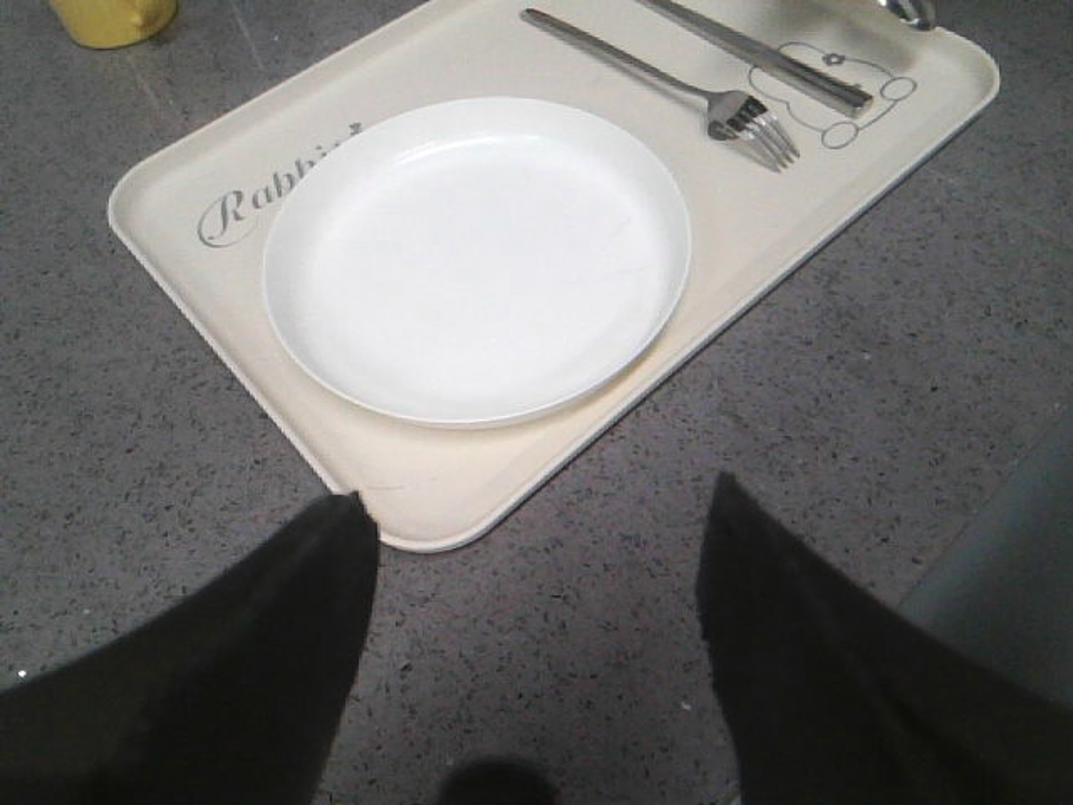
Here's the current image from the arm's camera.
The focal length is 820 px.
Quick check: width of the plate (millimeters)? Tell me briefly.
Somewhere near 180mm.
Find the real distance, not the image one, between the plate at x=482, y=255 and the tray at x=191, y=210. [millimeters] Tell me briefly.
149mm or so.
